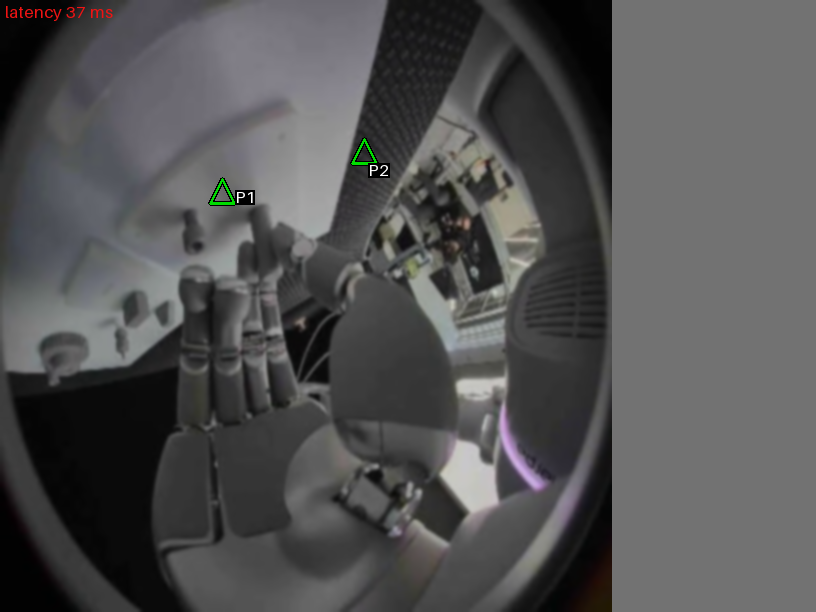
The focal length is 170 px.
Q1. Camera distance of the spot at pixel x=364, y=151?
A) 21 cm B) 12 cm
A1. B

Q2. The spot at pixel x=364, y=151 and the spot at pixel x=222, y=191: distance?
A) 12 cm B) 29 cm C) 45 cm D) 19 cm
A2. A

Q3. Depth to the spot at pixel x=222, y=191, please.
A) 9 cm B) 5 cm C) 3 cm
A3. A

